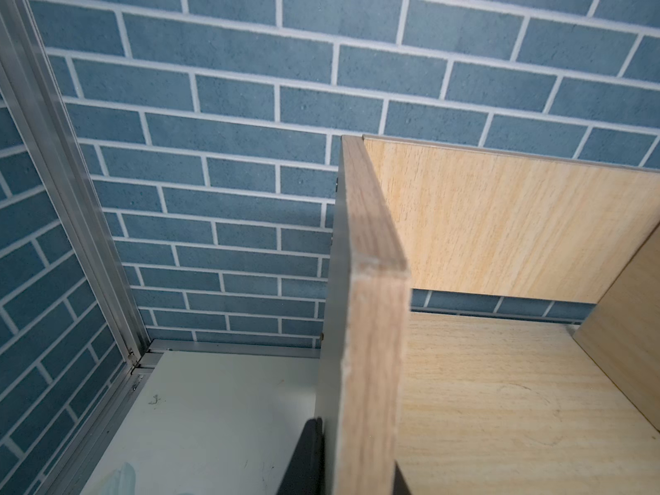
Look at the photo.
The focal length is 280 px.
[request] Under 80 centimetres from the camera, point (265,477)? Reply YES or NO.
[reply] YES
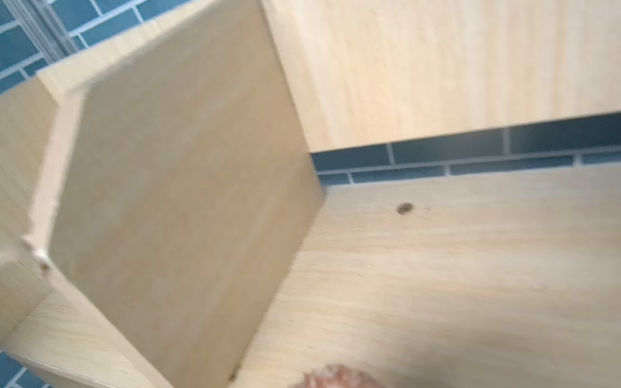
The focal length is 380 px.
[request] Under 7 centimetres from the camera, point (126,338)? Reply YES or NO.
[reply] NO
